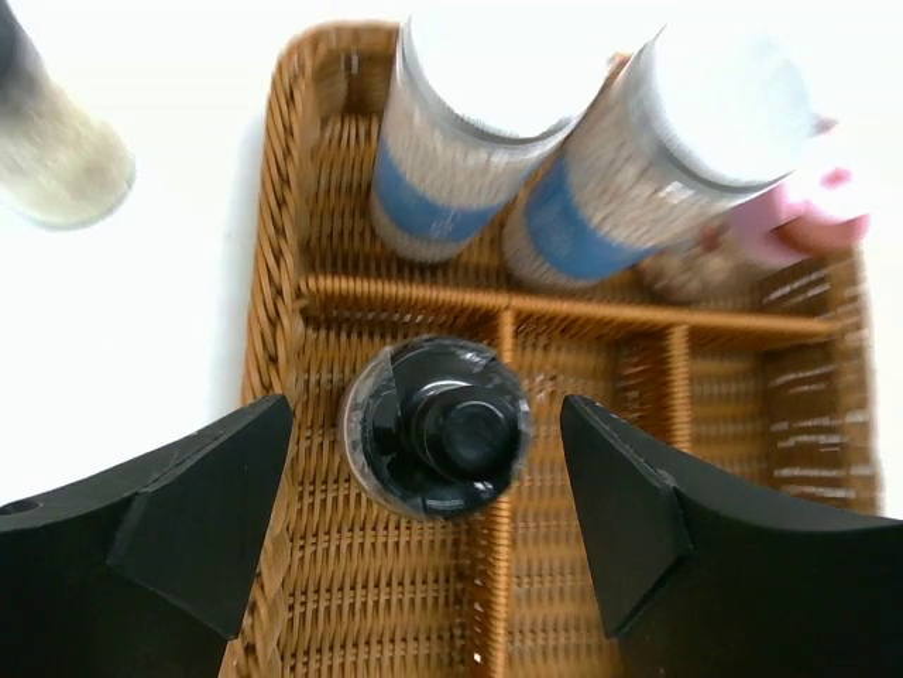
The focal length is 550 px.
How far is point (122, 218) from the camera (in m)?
0.270
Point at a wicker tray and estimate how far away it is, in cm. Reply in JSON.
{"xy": [751, 382], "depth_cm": 31.5}
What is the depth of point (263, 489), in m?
0.129
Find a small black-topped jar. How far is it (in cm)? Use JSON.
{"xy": [433, 415], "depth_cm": 14.1}
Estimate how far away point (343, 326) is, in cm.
27.6
